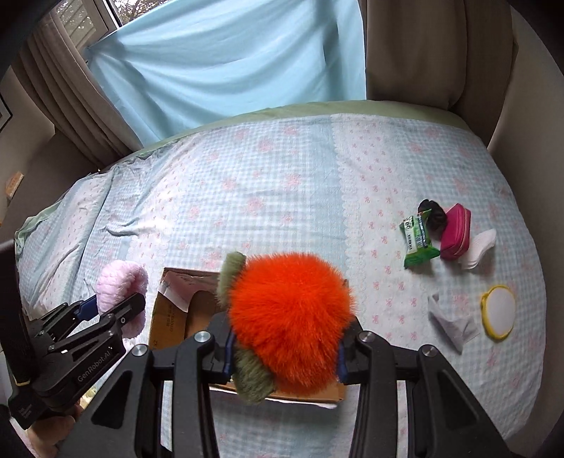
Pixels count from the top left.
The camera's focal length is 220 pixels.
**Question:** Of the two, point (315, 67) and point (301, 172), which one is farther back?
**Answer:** Point (315, 67)

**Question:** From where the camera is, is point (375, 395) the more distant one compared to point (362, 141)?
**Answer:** No

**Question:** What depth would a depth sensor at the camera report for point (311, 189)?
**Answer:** 48.1 centimetres

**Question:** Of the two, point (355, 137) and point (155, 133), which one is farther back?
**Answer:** Point (155, 133)

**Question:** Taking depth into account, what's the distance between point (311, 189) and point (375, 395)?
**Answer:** 46.6 centimetres

